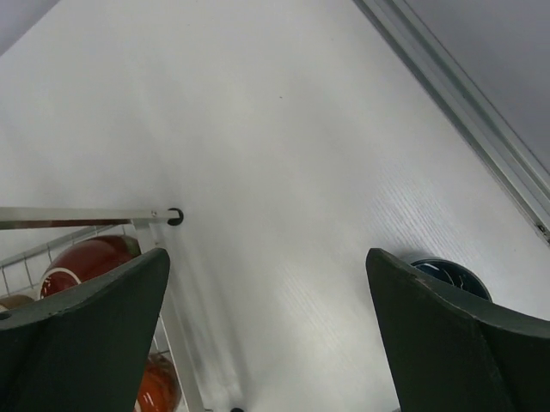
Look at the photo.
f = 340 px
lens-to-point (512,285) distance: 348 millimetres.
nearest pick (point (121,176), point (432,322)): Point (432,322).
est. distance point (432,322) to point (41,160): 563 millimetres.
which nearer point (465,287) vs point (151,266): Point (151,266).
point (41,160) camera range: 488 millimetres.
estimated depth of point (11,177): 499 millimetres.
